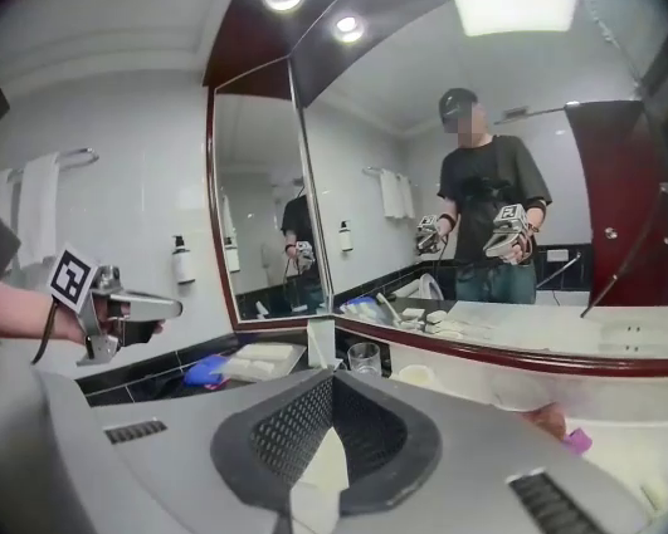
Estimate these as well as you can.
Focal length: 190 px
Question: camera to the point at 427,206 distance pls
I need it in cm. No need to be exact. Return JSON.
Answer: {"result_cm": 162}

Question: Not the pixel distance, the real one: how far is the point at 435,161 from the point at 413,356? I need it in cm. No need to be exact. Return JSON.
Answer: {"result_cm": 175}

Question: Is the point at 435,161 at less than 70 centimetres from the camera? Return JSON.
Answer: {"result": false}

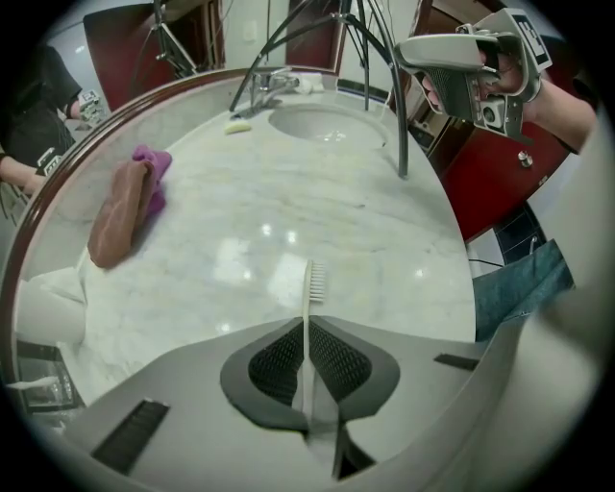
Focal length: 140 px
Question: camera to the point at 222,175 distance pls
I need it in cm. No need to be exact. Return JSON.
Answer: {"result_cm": 18}

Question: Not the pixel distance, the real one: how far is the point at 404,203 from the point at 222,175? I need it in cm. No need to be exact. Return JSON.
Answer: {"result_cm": 26}

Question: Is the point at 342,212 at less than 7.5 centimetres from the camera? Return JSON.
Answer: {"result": false}

